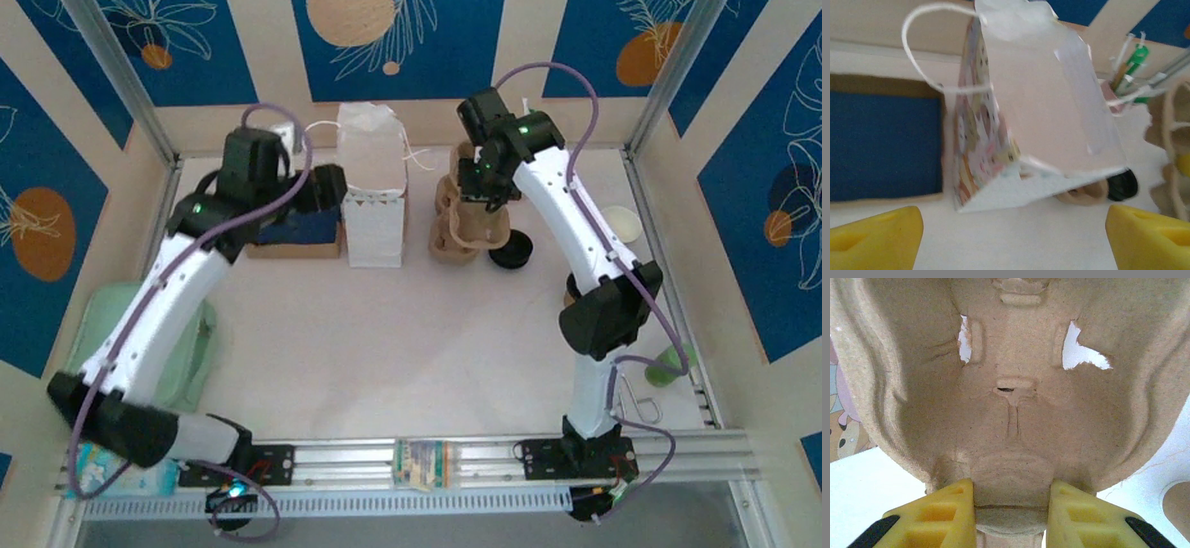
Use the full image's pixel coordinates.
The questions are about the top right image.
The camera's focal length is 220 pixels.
| distance from camera to the surface at (1120, 103) | 0.481 metres |
| depth reading for the surface at (843, 31) | 0.450 metres |
| the surface at (1042, 202)–the surface at (1120, 103) distance | 0.273 metres |
| nearest pick (the surface at (1042, 202), the surface at (936, 229)) | the surface at (936, 229) |
| the surface at (844, 42) depth from viewpoint | 0.466 metres |
| the surface at (1031, 255) observed depth | 0.395 metres |
| the surface at (1148, 151) distance to camera | 0.608 metres |
| real distance the surface at (844, 42) to the surface at (936, 229) | 0.434 metres |
